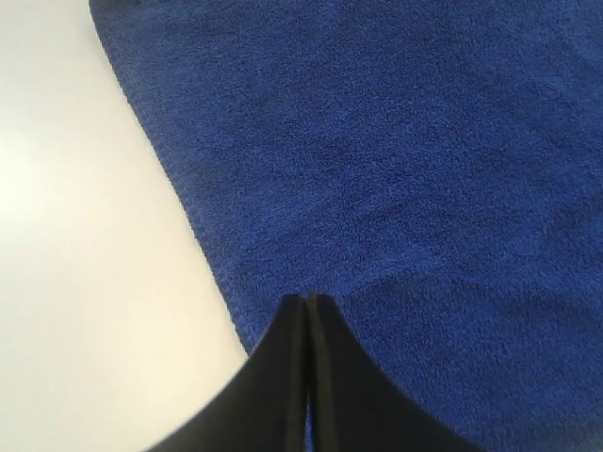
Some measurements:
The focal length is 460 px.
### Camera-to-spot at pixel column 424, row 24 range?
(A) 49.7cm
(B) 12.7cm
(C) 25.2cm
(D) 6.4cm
C

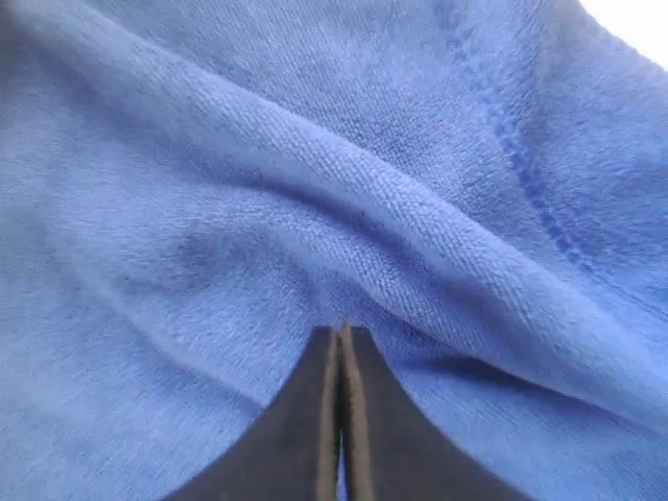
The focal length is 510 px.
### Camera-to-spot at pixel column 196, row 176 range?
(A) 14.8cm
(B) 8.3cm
A

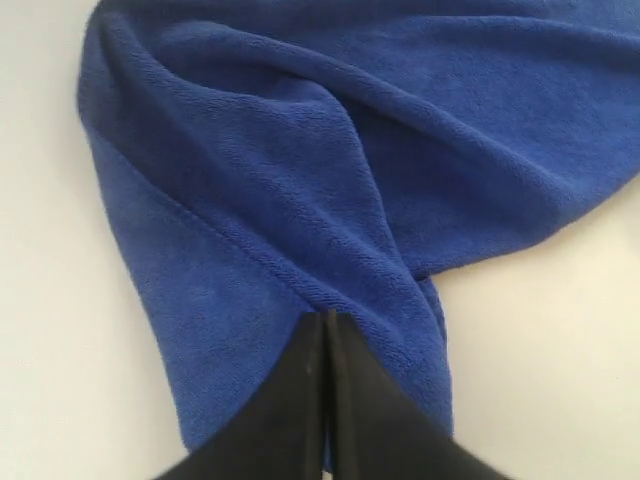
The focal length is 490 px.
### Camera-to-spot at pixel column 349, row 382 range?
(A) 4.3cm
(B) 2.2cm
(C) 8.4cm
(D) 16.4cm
C

